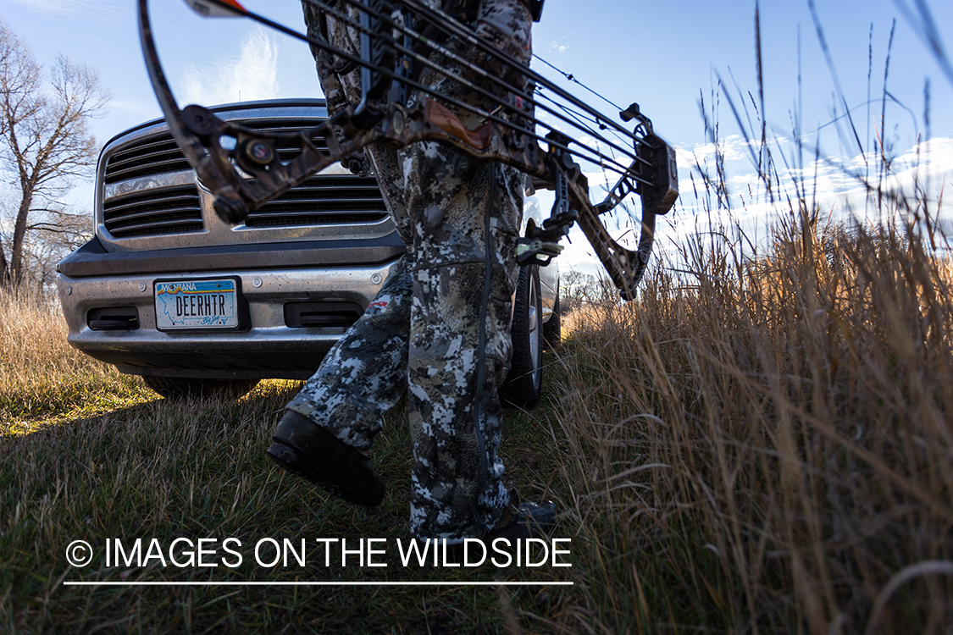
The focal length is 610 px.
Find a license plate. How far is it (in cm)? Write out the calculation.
Pixel: (196, 304)
Opposite edges: (155, 305), (237, 304)
Apparent size = sqrt((237 - 155)^2 + (305 - 304)^2) = 82 px
Physical size ≈ 31.2 cm
Distance = focal length * physical size / apparent size = 610 * 31.2 / 82 = 232.1 cm
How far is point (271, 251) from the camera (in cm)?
227.1
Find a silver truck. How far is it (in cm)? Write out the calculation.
Pixel: (248, 270)
Opposite edges: (65, 259), (556, 297)
Apparent size = sqrt((556 - 65)^2 + (297 - 259)^2) = 492 px
Physical size ≈ 191.0 cm
Distance = focal length * physical size / apparent size = 610 * 191.0 / 492 = 236.8 cm
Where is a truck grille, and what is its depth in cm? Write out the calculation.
Pixel: (272, 213)
Opposite edges: (106, 183), (380, 194)
Apparent size = sqrt((380 - 106)^2 + (194 - 183)^2) = 274 px
Physical size ≈ 109.8 cm
Distance = focal length * physical size / apparent size = 610 * 109.8 / 274 = 244.4 cm
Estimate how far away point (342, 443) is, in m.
1.564
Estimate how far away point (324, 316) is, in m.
2.280
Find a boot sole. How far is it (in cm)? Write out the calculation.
Pixel: (318, 476)
Opposite edges: (268, 449), (375, 506)
Apparent size = sqrt((375 - 268)^2 + (506 - 449)^2) = 121 px
Physical size ≈ 31.1 cm
Distance = focal length * physical size / apparent size = 610 * 31.1 / 121 = 156.8 cm
